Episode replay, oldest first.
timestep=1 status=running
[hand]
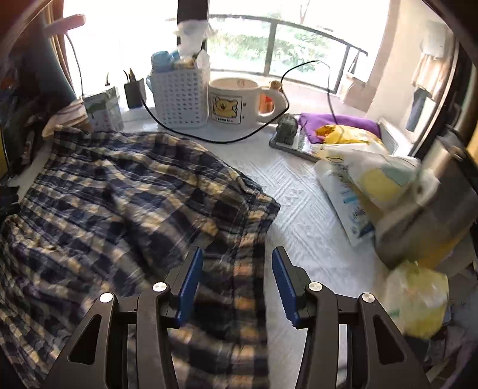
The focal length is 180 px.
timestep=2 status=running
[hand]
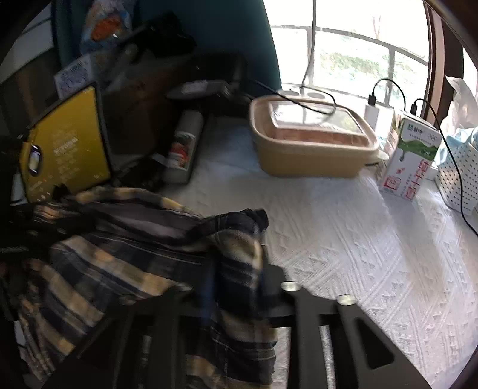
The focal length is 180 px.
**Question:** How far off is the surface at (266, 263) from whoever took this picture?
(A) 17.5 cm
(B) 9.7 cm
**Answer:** (B)

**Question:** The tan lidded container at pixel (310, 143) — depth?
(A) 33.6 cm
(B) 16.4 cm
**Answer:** (B)

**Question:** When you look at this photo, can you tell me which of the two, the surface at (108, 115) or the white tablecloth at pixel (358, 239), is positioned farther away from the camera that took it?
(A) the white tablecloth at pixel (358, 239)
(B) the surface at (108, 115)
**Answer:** (B)

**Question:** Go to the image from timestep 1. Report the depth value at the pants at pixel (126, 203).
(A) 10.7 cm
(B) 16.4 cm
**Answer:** (B)

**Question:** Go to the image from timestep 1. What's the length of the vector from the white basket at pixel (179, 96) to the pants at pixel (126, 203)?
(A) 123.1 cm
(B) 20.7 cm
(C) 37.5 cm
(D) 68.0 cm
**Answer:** (B)

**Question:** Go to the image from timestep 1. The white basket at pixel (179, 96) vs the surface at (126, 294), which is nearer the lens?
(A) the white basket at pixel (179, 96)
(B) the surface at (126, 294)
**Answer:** (B)

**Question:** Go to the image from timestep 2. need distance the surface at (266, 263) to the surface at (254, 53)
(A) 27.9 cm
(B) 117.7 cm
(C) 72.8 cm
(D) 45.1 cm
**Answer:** (A)

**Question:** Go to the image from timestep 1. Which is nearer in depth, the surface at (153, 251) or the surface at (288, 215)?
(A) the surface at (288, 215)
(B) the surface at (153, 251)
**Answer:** (B)

